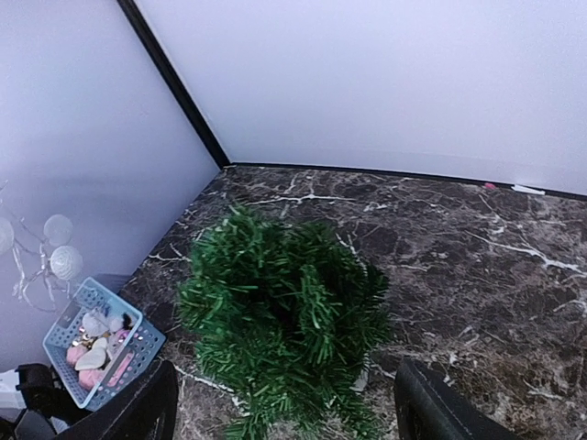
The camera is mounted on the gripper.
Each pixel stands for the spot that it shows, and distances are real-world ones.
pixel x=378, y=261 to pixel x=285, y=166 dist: 0.406 m
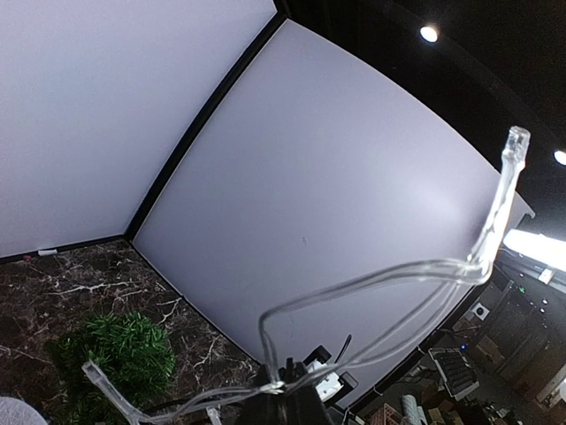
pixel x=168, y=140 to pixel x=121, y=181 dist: 0.196 m
